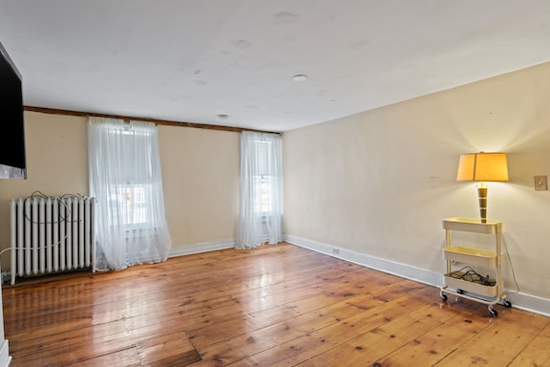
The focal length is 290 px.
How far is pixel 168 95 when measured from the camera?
3471mm

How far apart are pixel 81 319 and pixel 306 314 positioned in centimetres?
210

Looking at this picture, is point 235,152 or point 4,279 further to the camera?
point 235,152

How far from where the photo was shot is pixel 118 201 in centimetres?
451

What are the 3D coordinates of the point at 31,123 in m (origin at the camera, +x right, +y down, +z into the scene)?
(-3.29, -0.81, 4.04)

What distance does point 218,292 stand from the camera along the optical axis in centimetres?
337

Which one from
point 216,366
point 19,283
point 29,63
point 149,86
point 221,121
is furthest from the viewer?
point 221,121

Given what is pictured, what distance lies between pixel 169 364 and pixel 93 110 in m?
3.67

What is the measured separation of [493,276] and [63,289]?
4806 mm

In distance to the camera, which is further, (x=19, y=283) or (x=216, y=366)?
(x=19, y=283)

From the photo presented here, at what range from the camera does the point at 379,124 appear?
4072 millimetres

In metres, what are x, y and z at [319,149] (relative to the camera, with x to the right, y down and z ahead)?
(0.79, -0.60, 5.16)

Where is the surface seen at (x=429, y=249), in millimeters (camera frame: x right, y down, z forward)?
(1858, 799, 3492)

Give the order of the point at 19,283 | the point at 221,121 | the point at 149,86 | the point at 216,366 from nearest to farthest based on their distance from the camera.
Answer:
1. the point at 216,366
2. the point at 149,86
3. the point at 19,283
4. the point at 221,121

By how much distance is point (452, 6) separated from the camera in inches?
65.9

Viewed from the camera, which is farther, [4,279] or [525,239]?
[4,279]

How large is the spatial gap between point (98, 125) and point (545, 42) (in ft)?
17.0

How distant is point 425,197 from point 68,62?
12.8ft

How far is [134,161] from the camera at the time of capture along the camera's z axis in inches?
182

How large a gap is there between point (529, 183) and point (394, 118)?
1660mm

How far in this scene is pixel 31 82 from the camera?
9.88 feet

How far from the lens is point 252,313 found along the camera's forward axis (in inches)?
112

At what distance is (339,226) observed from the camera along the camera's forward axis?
4.79 meters
